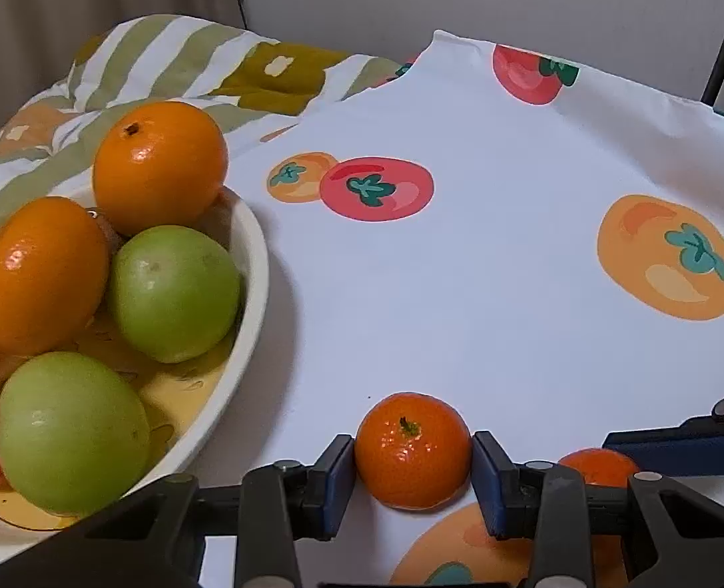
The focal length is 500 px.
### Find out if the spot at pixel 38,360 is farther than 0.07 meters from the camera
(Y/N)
Y

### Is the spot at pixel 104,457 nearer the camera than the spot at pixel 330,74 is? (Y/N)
Y

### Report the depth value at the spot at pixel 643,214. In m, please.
0.242

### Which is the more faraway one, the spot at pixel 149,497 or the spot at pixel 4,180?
spot at pixel 4,180

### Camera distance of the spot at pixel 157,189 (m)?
0.183

